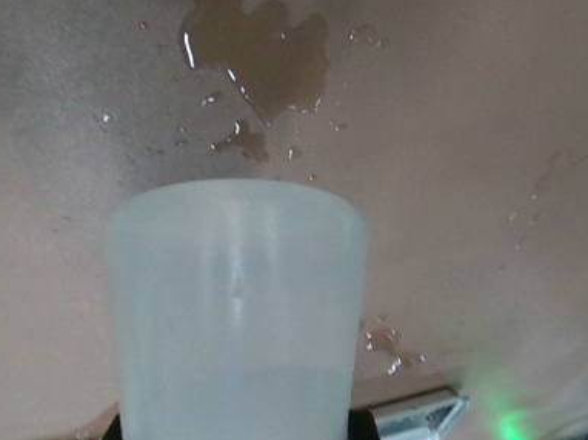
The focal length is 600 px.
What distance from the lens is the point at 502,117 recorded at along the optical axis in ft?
0.959

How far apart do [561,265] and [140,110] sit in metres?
0.358

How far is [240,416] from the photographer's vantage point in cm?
11.9

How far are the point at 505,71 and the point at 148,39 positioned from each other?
6.22 inches

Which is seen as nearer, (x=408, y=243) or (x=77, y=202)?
(x=77, y=202)

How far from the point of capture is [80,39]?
0.195 m

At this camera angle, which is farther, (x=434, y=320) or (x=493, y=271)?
(x=434, y=320)

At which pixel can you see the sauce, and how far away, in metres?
[236,371], 0.118 metres

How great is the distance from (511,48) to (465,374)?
435mm

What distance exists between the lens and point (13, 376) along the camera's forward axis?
35.4 cm

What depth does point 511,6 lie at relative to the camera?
238 millimetres

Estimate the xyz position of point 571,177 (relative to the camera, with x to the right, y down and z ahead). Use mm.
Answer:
(166, -25, 358)

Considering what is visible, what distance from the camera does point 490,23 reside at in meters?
0.242

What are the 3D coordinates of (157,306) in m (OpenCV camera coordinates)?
(-0.028, 0.018, 0.122)

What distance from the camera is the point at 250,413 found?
4.68 inches

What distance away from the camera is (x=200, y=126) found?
24.1 centimetres

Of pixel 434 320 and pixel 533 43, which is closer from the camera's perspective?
pixel 533 43

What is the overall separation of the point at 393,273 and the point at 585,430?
93.8cm
